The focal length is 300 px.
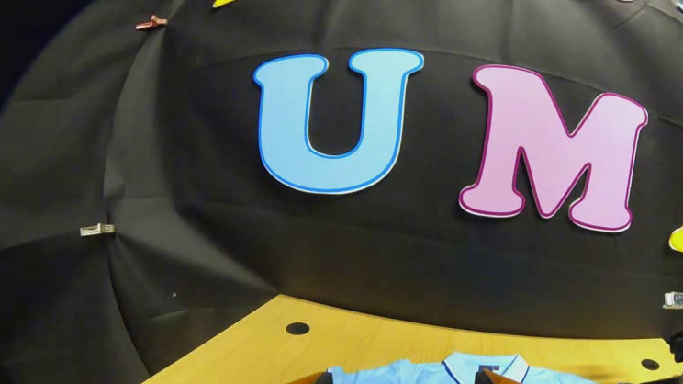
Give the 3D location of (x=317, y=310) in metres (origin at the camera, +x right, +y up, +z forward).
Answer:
(-0.070, -0.323, 0.663)

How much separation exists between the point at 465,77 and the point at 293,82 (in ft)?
1.06

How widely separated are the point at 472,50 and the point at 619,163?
354 mm

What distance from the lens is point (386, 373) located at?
418 mm

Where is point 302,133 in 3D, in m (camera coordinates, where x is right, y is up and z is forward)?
(-0.079, 0.130, 0.563)

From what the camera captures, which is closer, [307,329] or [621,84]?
[621,84]

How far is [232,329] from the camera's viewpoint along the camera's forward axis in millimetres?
556

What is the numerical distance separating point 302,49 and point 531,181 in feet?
1.73

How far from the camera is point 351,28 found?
0.51 metres

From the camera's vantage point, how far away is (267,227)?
0.64 metres

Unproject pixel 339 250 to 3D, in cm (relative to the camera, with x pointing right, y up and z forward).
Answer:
(-0.6, -13.6, 59.8)

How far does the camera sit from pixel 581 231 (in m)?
0.40

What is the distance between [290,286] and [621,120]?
2.746 ft

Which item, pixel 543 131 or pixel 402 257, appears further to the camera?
pixel 402 257

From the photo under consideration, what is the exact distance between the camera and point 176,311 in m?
0.66

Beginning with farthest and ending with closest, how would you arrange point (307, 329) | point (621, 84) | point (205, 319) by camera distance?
1. point (205, 319)
2. point (307, 329)
3. point (621, 84)

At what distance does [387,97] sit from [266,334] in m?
0.58

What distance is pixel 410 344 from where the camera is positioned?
50.7cm

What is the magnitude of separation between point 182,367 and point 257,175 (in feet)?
1.52

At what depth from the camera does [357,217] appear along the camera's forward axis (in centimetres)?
56.3

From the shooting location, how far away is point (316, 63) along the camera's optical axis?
536 mm

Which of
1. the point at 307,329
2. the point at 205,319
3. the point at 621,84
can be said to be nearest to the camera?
the point at 621,84
